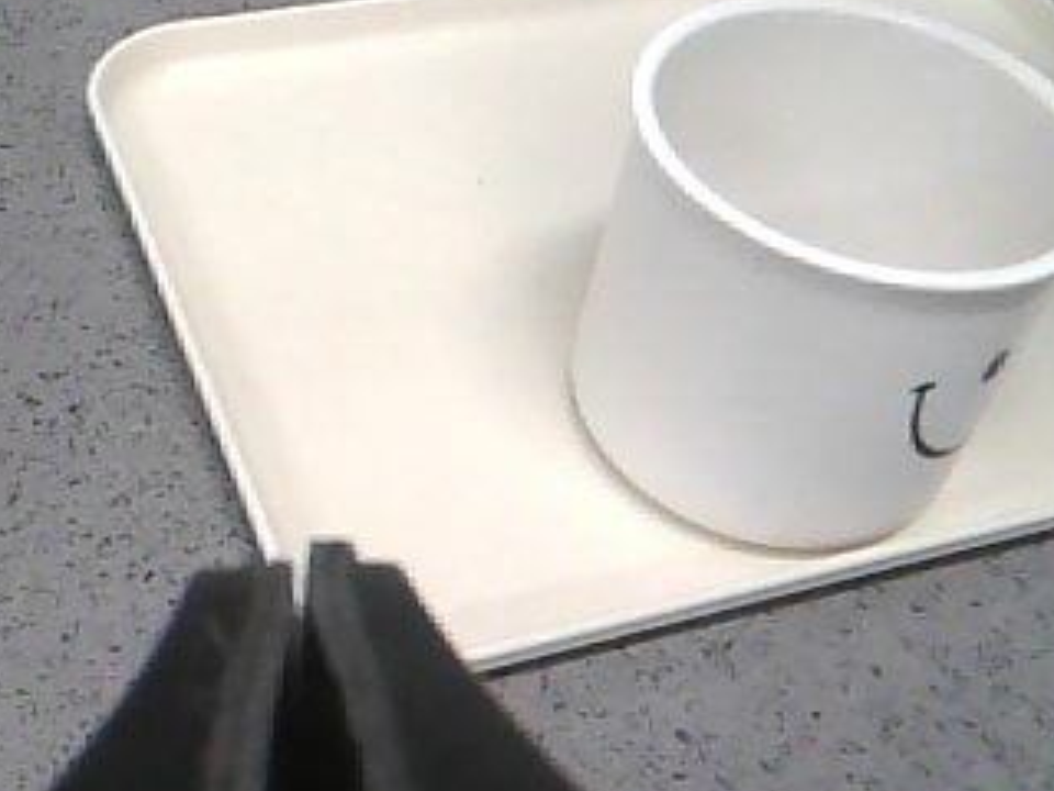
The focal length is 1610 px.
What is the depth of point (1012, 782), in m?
0.317
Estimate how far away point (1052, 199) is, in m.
0.320
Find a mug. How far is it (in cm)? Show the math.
Position in the image: (861, 189)
Endpoints: (783, 546), (905, 12)
Size in pixels = √((905 − 783)² + (546 − 12)²) = 548 px
True size ≈ 11.6 cm
Depth = focal length × true size / size in pixels = 1610 × 11.6 / 548 = 34.1 cm
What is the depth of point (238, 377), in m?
0.374
